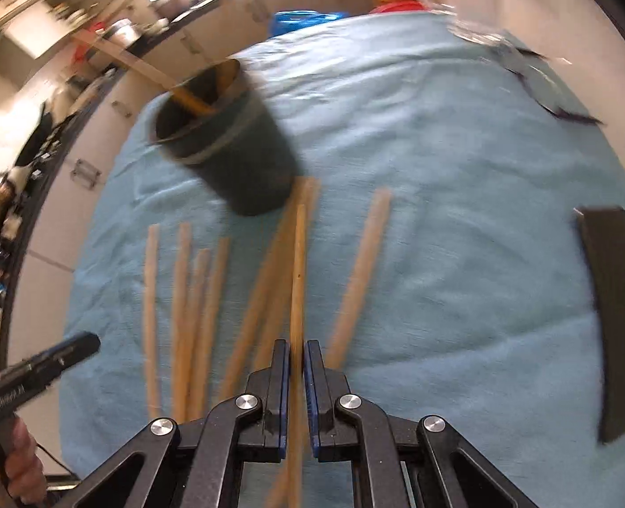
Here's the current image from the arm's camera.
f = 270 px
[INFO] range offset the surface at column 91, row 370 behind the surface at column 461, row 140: 34 mm
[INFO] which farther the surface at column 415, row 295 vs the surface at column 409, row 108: The surface at column 409, row 108
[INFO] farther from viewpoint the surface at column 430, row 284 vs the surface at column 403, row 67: The surface at column 403, row 67
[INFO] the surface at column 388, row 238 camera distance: 169 mm
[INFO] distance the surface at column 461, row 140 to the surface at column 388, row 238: 108 mm
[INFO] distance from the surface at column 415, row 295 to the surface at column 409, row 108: 165 mm
